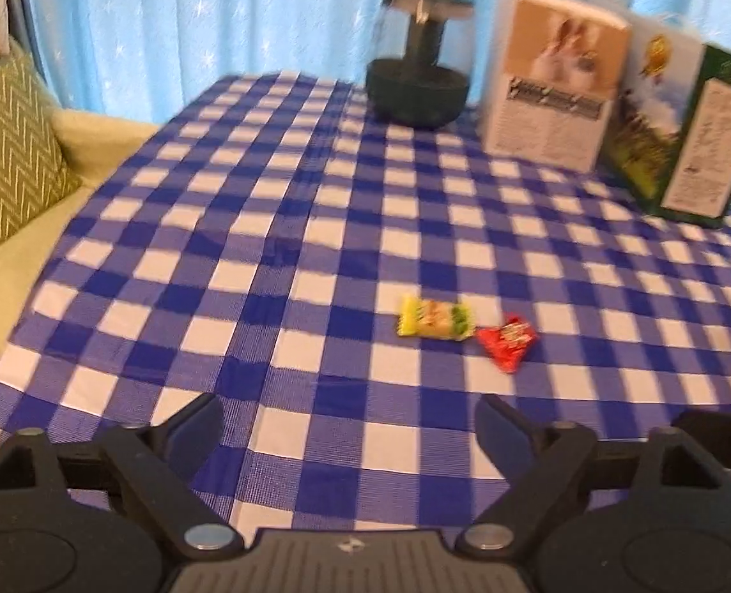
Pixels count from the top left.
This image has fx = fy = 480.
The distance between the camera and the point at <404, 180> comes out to 43.4 cm.
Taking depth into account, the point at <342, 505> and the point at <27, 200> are 100.2 cm apart.
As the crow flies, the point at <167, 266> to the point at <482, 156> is 35.2 cm.
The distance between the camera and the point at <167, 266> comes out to 31.1 cm.
